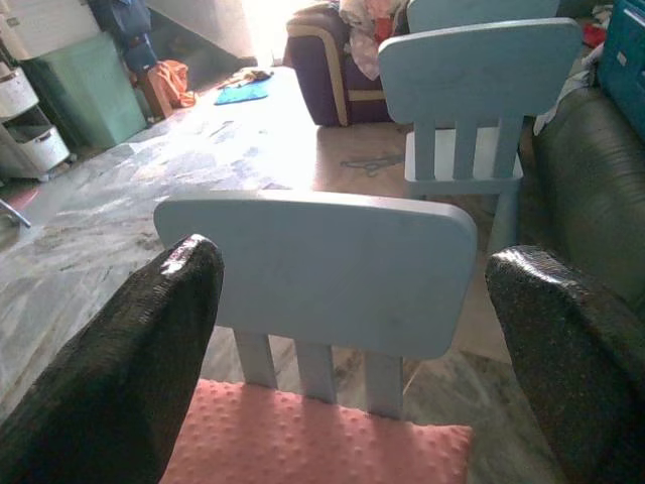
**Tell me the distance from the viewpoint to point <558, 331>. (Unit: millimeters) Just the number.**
72

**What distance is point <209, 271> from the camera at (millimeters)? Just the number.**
90

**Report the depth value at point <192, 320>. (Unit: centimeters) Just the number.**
8.1

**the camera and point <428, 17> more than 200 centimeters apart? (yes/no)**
no

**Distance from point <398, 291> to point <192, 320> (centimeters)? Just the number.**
37.3

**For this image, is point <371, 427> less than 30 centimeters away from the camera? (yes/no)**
no

